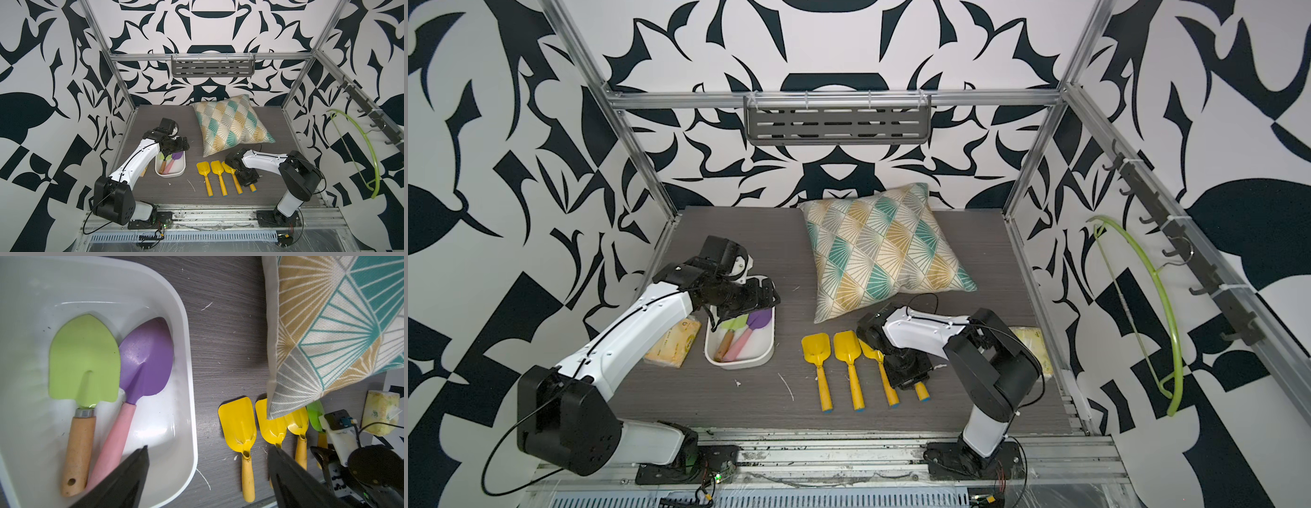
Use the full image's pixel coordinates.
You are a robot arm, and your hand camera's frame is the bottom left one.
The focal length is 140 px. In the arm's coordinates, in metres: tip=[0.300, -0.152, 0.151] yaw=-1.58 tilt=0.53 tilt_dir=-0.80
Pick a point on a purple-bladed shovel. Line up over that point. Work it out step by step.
Purple-bladed shovel: at (146, 358)
Going straight down, the gripper lands at: (171, 403)
Error right in the image ≈ -0.034 m
Error up in the image ≈ 0.065 m
Image right, in the arm's axes = (cos(yaw), sin(yaw)) = (cos(-1.58), sin(-1.58)) = (-0.009, -1.000)
Image up, in the arm's axes = (-sin(yaw), cos(yaw)) = (1.000, -0.009)
Move = error right · image right + error up · image up = -0.034 · (-0.009, -1.000) + 0.065 · (1.000, -0.009) = (0.065, 0.033) m
Target = tip + move = (0.300, -0.152) + (0.065, 0.033) = (0.365, -0.119) m
Length of the move = √(0.065² + 0.033²) = 0.073 m
Lined up before moving (within 0.02 m)? 0.073 ≥ 0.02, so no
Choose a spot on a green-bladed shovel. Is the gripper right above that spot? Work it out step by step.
Green-bladed shovel: at (314, 415)
Going straight down, the gripper lands at: (171, 403)
Error right in the image ≈ 0.319 m
Error up in the image ≈ -0.055 m
Image right, in the arm's axes = (cos(yaw), sin(yaw)) = (cos(-1.58), sin(-1.58)) = (-0.009, -1.000)
Image up, in the arm's axes = (-sin(yaw), cos(yaw)) = (1.000, -0.009)
Move = error right · image right + error up · image up = 0.319 · (-0.009, -1.000) + (-0.055) · (1.000, -0.009) = (-0.058, -0.319) m
Target = tip + move = (0.300, -0.152) + (-0.058, -0.319) = (0.242, -0.471) m
Length of the move = √((-0.058)² + (-0.319)²) = 0.324 m
Lined up (within 0.02 m)? 0.324 ≥ 0.02, so no
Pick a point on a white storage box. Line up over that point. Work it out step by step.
White storage box: at (188, 360)
Going straight down, the gripper lands at: (171, 403)
Error right in the image ≈ 0.009 m
Error up in the image ≈ 0.062 m
Image right, in the arm's axes = (cos(yaw), sin(yaw)) = (cos(-1.58), sin(-1.58)) = (-0.009, -1.000)
Image up, in the arm's axes = (-sin(yaw), cos(yaw)) = (1.000, -0.009)
Move = error right · image right + error up · image up = 0.009 · (-0.009, -1.000) + 0.062 · (1.000, -0.009) = (0.062, -0.010) m
Target = tip + move = (0.300, -0.152) + (0.062, -0.010) = (0.362, -0.162) m
Length of the move = √(0.062² + (-0.010)²) = 0.063 m
Lined up before moving (within 0.02 m)? 0.063 ≥ 0.02, so no
